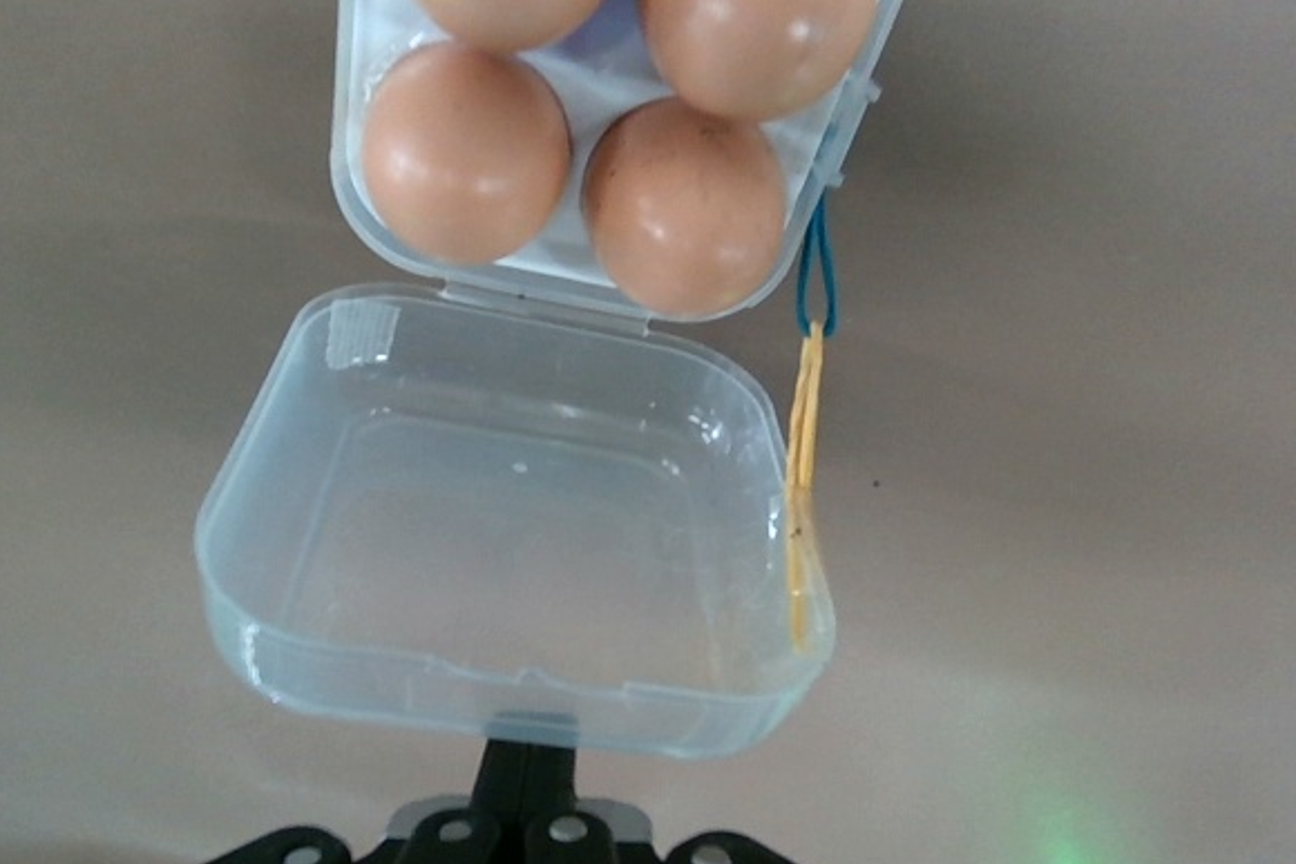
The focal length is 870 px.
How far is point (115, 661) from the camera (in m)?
0.338
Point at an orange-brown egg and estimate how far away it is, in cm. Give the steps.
Location: (463, 152)
Opposite edges: (362, 129), (567, 182)
Size in pixels = √((567 − 362)² + (182 − 129)²) = 212 px
Physical size ≈ 4.2 cm
Depth = focal length × physical size ÷ size in pixels = 870 × 4.2 ÷ 212 = 17.2 cm
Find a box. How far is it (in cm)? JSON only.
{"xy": [861, 103], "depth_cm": 17.6}
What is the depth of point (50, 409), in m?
0.260
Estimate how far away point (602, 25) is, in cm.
16.5
